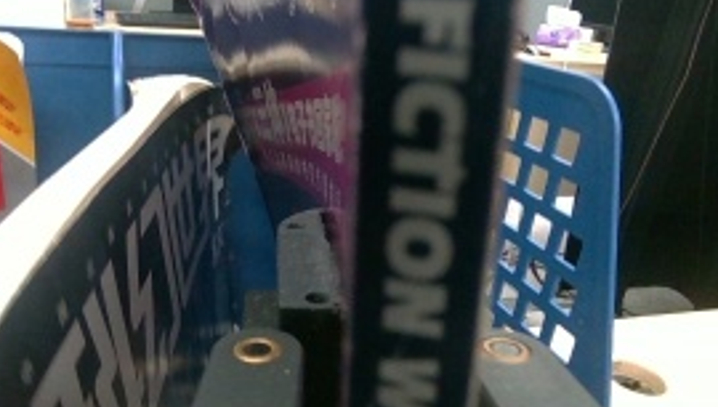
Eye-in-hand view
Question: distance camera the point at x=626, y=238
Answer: Roughly 1.57 metres.

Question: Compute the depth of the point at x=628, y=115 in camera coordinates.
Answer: Maybe 1.52 metres.

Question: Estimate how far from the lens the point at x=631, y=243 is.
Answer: Somewhere near 1.59 metres.

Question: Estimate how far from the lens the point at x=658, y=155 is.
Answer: Somewhere near 1.50 metres.

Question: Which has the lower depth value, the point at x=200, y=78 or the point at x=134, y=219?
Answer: I'd say the point at x=134, y=219.

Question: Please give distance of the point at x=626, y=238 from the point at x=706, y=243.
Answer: It's about 0.25 metres.

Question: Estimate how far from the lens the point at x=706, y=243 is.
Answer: The depth is 1.65 metres.

